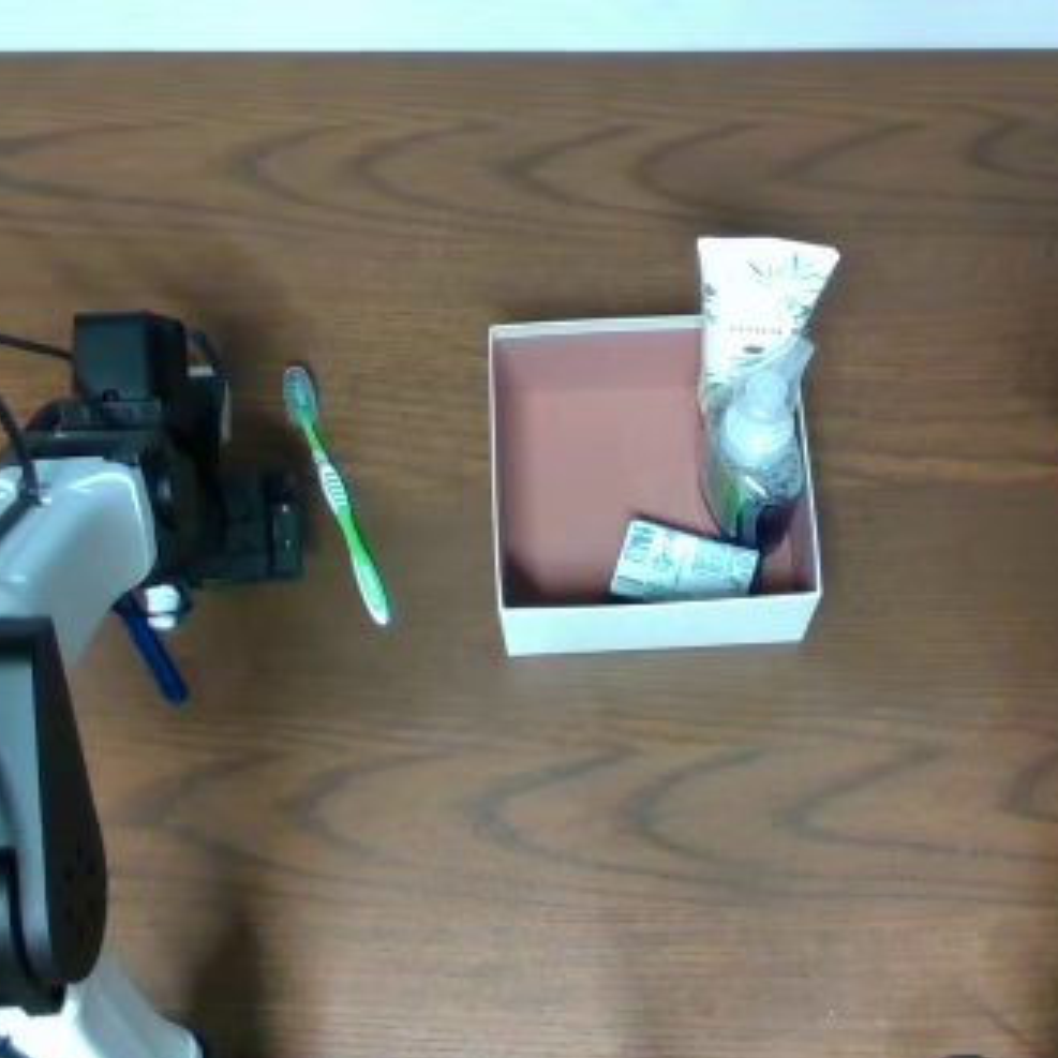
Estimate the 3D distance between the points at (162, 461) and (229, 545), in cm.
16.9
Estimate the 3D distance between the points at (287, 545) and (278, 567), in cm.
1.5
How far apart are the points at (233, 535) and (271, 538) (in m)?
0.03
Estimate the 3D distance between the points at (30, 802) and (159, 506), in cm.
24.1
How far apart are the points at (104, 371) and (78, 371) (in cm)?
1.3
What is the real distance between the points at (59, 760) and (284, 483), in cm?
40.8
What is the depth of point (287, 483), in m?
0.89
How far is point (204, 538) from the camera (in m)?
0.81
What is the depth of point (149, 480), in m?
0.68
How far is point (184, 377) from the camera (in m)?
0.78
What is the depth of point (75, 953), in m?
0.50
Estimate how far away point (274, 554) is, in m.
0.88
